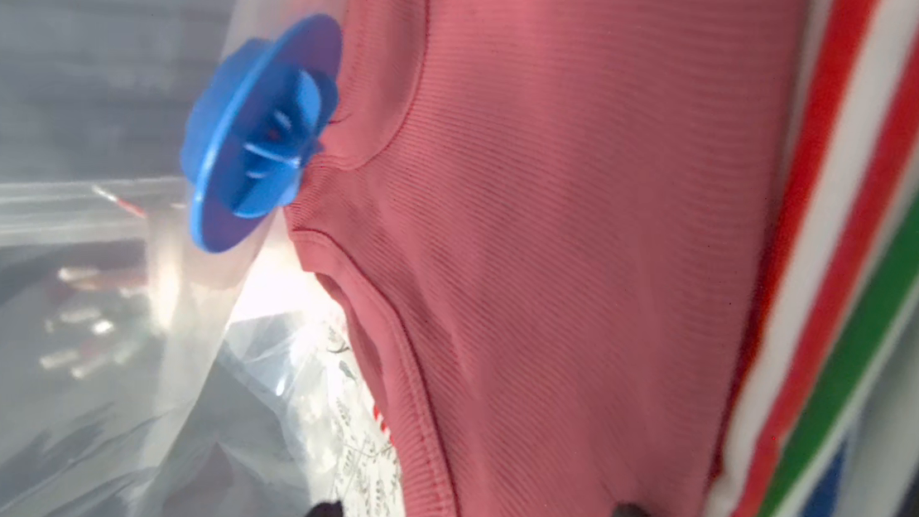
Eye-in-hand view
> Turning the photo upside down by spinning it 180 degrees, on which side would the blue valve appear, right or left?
right
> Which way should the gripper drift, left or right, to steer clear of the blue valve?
right
